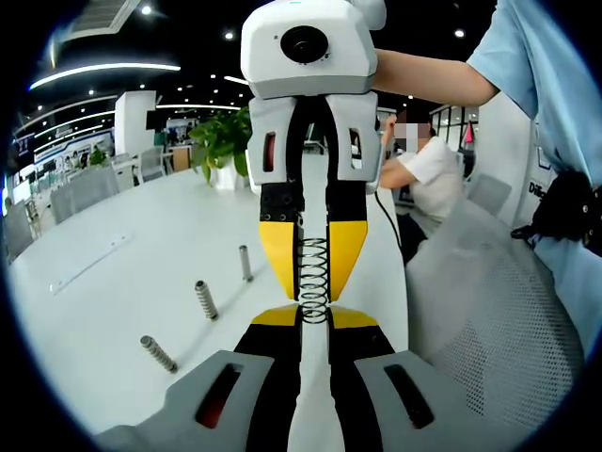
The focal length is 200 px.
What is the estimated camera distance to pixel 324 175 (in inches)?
37.43

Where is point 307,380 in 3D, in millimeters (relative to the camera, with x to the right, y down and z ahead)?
(-1, 154, 146)

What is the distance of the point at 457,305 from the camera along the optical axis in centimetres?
17.6

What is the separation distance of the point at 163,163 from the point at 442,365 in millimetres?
3557

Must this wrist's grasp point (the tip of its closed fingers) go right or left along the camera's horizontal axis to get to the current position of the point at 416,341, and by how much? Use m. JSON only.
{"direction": "right", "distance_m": 0.137}

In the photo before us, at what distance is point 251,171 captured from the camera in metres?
0.112

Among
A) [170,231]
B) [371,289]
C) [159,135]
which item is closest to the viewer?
[371,289]

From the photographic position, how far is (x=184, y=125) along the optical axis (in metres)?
4.635

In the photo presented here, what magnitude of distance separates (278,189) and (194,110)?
666.1cm

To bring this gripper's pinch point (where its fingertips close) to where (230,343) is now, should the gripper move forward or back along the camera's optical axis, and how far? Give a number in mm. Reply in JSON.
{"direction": "forward", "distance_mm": 61}

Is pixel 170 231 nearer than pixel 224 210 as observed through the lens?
Yes

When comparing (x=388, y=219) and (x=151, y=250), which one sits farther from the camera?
(x=388, y=219)

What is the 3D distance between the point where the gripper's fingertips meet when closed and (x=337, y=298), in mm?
24

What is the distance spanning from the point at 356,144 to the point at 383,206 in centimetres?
52.9

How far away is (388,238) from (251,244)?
28.8cm

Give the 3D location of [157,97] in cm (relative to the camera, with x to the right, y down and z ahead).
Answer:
(-409.1, -333.1, 343.3)

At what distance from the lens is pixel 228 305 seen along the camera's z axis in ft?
0.745

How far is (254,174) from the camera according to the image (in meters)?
0.111

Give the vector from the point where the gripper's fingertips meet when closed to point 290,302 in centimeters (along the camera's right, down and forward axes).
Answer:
(-2.7, 4.8, 12.8)

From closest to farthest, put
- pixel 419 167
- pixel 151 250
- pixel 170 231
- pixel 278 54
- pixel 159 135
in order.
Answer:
1. pixel 278 54
2. pixel 151 250
3. pixel 170 231
4. pixel 419 167
5. pixel 159 135

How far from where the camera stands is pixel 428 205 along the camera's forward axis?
808 millimetres

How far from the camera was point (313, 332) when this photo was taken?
0.202 metres

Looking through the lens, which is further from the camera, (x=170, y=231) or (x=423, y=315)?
(x=170, y=231)

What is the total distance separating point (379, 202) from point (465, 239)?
0.414 m

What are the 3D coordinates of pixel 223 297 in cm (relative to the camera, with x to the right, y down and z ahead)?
(-11.6, 10.4, 23.9)

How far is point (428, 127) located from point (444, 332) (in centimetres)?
86.8

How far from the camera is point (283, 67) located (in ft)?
0.279
